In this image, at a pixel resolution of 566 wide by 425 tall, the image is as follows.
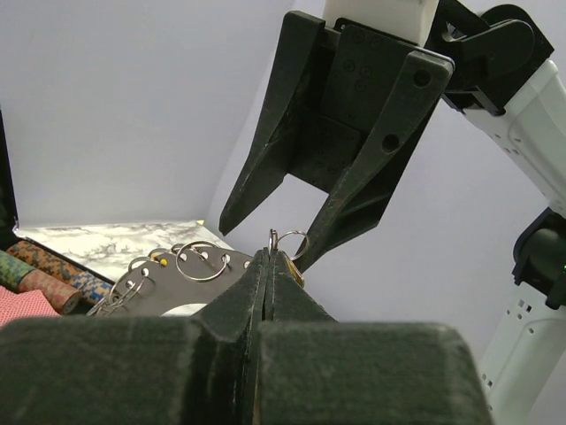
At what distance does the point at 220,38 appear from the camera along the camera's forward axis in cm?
76.8

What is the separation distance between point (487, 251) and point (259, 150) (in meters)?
0.675

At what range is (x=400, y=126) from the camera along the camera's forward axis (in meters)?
0.170

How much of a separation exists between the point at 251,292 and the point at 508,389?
43.5 cm

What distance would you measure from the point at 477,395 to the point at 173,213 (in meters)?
0.964

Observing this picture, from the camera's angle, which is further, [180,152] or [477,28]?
[180,152]

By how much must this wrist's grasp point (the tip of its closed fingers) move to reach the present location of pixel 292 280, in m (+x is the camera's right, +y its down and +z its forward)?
(0.009, 0.001, -0.040)

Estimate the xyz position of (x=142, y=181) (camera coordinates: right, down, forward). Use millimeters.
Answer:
(-331, -83, 800)

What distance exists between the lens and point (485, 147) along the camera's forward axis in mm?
696

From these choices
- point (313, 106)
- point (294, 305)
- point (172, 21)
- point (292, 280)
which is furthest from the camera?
point (172, 21)

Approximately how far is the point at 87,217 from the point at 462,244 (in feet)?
2.613

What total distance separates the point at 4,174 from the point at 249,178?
0.537 m

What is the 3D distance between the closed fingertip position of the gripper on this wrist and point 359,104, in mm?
106

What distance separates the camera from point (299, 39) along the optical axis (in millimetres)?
181

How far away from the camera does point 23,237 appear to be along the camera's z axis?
0.541 meters

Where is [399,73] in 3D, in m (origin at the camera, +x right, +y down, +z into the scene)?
(0.055, -0.069, 0.165)

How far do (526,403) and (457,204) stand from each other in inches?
16.52

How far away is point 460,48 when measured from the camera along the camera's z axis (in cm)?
23.1

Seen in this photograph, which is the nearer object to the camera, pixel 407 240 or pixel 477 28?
pixel 477 28

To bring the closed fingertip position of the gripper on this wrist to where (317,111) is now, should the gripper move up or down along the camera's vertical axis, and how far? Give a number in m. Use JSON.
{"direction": "up", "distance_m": 0.083}

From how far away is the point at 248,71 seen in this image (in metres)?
0.889

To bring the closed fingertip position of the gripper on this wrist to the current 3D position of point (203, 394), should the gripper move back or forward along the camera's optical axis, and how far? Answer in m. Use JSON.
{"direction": "back", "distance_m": 0.104}

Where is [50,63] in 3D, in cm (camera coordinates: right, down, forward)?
(-37.2, -24.3, 54.3)

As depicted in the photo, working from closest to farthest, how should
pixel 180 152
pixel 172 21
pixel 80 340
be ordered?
pixel 80 340, pixel 172 21, pixel 180 152

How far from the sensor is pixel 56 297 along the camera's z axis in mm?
457

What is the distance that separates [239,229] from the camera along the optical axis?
988 millimetres

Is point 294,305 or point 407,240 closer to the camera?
point 294,305
